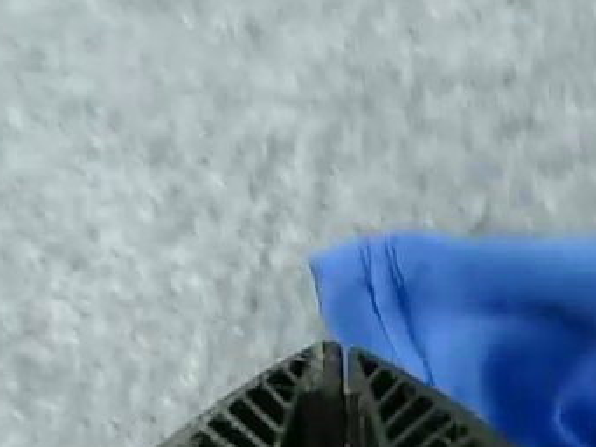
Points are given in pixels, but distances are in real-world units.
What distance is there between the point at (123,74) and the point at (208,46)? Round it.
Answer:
2 centimetres
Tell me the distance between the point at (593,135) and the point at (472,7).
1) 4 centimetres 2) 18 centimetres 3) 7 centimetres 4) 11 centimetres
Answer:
1)
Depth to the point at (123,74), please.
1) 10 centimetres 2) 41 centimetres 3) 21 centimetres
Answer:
3)
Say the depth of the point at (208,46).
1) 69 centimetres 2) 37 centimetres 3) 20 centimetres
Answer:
3)
